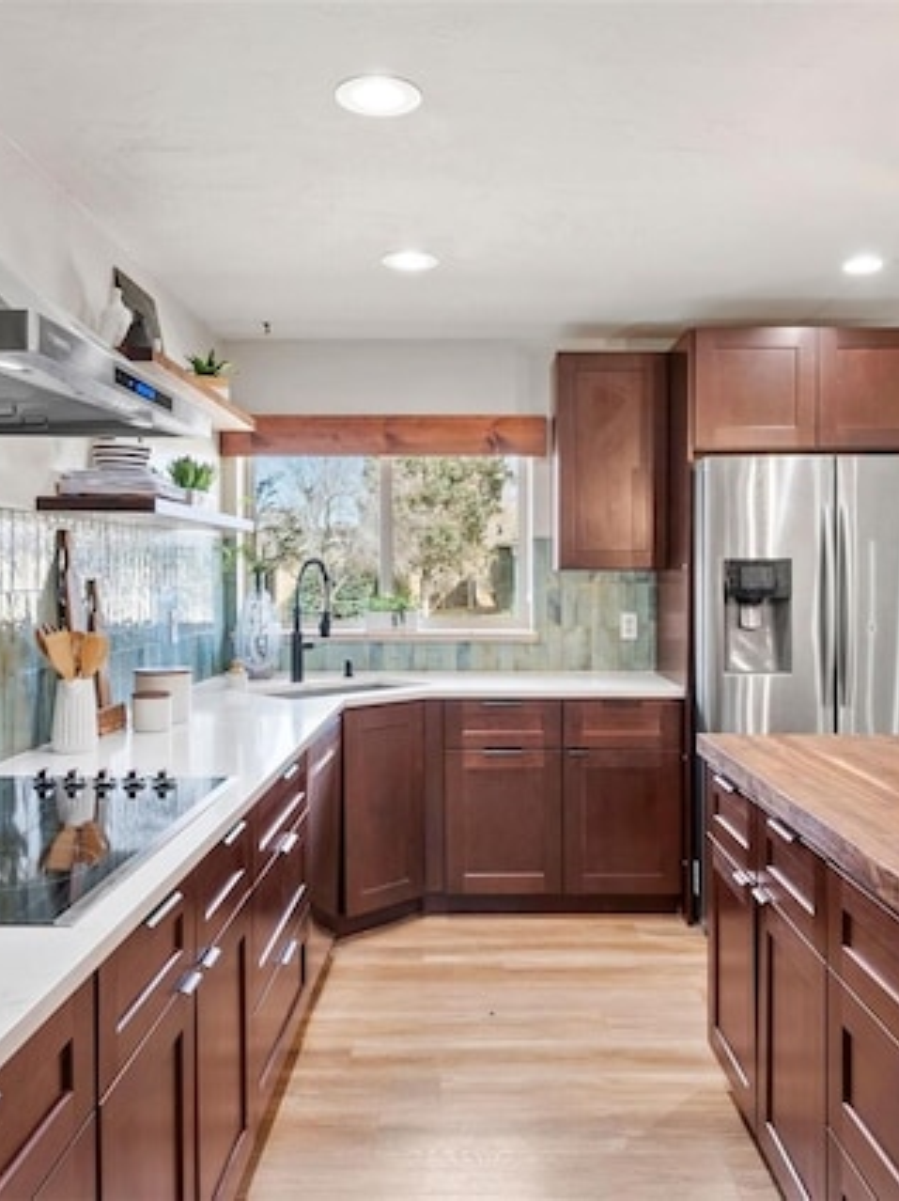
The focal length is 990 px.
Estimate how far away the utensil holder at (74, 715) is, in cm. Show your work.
Edge pixels: (73, 677), (73, 754)
Physical size ≈ 20.0 cm
Size in pixels = 754 − 677 = 77 px
Distance from the camera = focal length × physical size / size in pixels = 990 × 20.0 / 77 = 257.1 cm
